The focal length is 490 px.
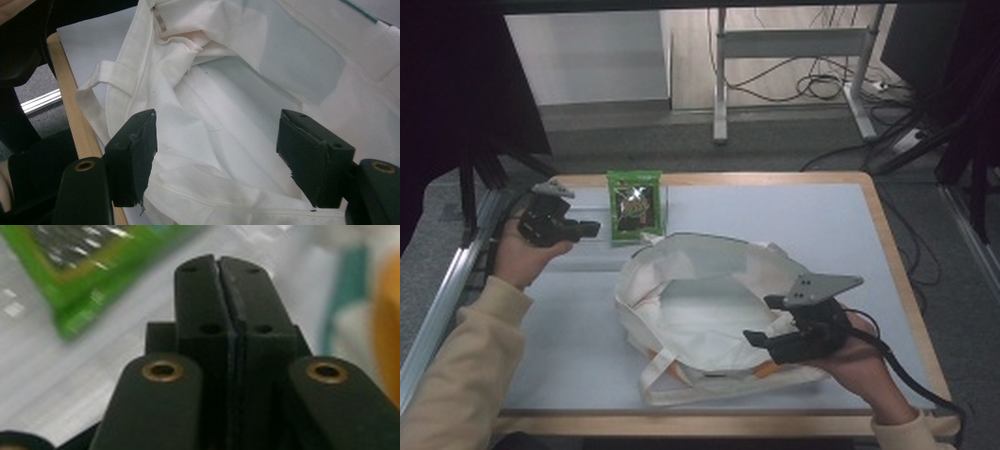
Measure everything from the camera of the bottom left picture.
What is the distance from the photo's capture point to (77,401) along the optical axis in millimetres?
235

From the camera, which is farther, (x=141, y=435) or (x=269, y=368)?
(x=269, y=368)

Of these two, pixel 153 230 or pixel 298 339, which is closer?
pixel 298 339

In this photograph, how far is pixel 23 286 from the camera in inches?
10.04

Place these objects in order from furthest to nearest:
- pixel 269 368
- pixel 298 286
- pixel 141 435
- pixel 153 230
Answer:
pixel 298 286 → pixel 153 230 → pixel 269 368 → pixel 141 435

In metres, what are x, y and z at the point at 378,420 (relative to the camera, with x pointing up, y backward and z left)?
(-0.011, -0.068, -0.024)

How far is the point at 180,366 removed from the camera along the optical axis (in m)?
0.08

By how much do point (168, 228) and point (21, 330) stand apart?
9.3cm

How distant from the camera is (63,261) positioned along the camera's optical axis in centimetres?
23.1

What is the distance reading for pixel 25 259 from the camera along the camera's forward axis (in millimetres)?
222

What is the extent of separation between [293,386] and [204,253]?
0.675ft

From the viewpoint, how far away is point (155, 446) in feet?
0.20

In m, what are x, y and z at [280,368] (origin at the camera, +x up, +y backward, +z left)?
(-0.005, -0.086, -0.014)

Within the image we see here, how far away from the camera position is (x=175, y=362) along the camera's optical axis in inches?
3.21

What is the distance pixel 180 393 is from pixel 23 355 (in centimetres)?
18.7

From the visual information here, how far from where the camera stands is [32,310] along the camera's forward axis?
250 millimetres

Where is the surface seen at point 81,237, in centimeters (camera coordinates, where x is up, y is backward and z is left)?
(4.9, -23.3, 5.8)

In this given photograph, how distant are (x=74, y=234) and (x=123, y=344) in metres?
0.06

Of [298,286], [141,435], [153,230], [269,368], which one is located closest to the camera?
[141,435]

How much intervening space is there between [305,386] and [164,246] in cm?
21.0

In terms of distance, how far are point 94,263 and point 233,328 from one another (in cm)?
16.3

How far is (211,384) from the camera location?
0.09 meters

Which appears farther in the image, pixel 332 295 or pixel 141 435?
pixel 332 295
